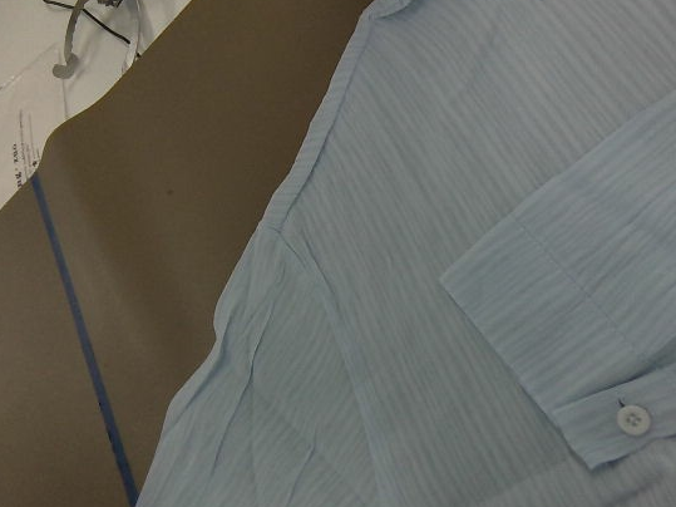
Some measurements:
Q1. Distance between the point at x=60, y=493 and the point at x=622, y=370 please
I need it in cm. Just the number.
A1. 38.6

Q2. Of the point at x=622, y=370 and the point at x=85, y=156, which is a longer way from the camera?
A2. point at x=85, y=156

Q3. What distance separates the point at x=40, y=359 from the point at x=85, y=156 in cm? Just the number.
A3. 16.2

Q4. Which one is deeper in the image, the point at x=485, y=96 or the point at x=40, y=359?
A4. point at x=40, y=359

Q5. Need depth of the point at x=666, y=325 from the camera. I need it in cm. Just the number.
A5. 23.8

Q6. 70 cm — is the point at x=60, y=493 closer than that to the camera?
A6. yep

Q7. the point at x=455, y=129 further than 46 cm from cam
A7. nope

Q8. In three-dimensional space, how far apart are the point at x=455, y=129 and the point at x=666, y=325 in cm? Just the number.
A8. 13.8

